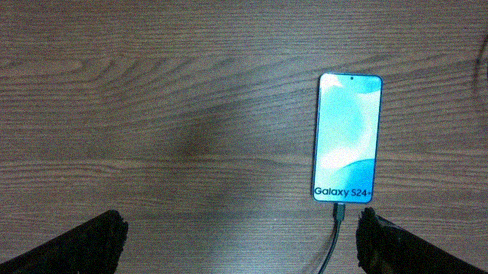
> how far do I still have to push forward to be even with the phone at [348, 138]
0.199 m.
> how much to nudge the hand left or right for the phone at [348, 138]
Right 0.127 m.
